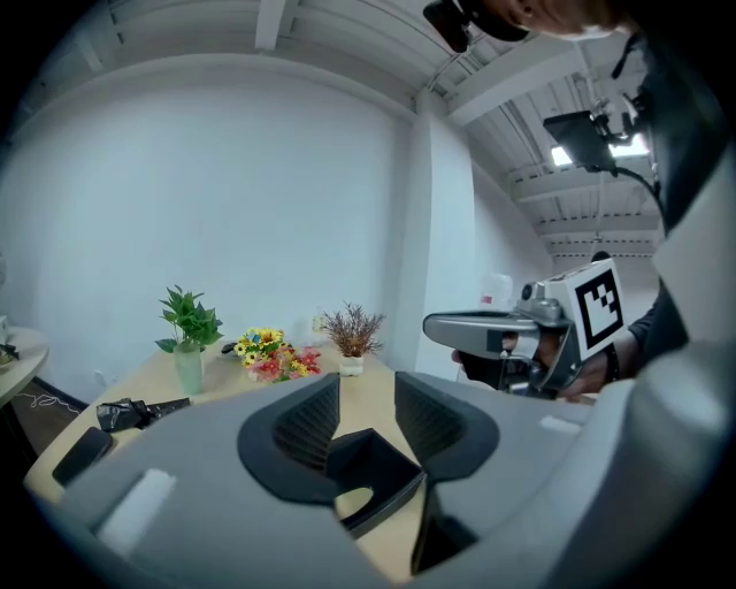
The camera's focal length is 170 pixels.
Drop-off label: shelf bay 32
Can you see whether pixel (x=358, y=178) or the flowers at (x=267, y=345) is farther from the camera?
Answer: Pixel (x=358, y=178)
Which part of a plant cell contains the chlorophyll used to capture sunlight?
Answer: The chloroplasts
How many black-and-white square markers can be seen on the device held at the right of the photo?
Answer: There is one black-and-white square marker.
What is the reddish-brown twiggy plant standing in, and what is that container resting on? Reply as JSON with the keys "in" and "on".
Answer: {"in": "white pot", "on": "table"}
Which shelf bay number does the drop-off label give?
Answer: The label gives shelf bay 32.
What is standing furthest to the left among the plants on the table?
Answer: It is a leafy green plant in a pale green vase.
